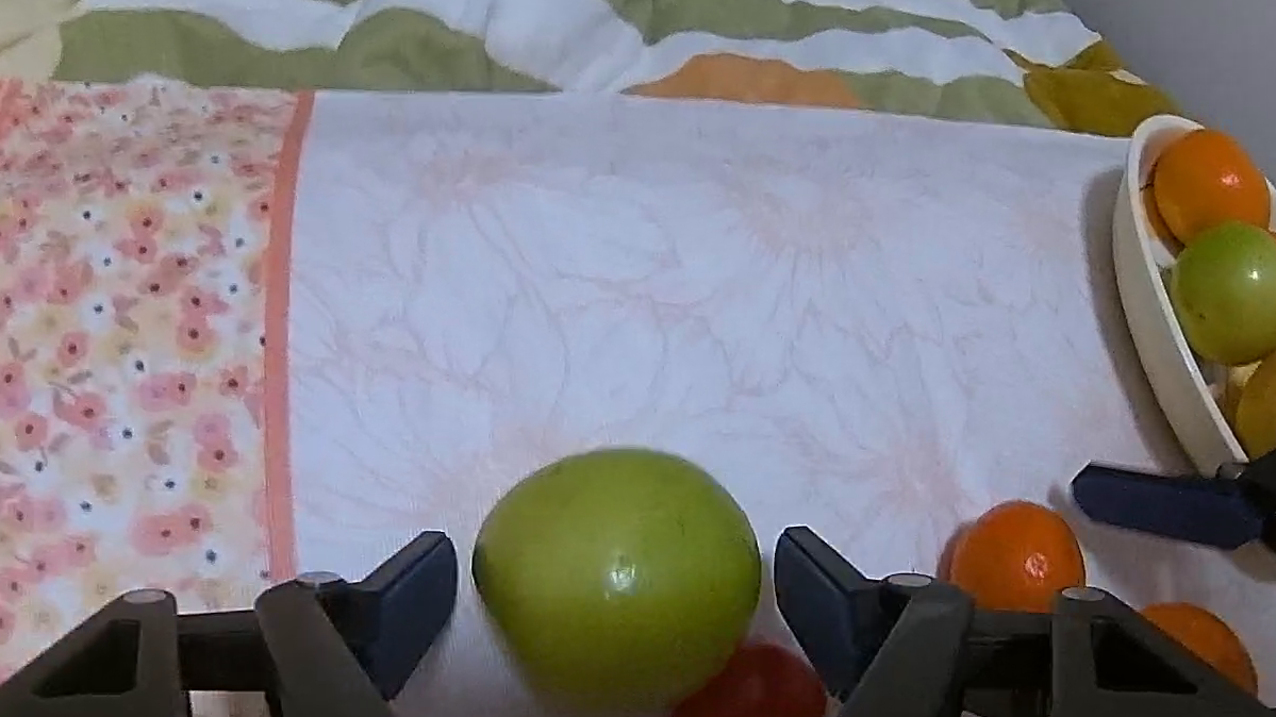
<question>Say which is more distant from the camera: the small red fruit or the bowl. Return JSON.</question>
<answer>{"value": "bowl"}</answer>
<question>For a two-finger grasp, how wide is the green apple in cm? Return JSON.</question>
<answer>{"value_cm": 4.7}</answer>
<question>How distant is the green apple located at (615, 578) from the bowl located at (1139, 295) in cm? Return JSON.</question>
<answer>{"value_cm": 21.4}</answer>
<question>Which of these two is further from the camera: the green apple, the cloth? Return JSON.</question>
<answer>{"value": "cloth"}</answer>
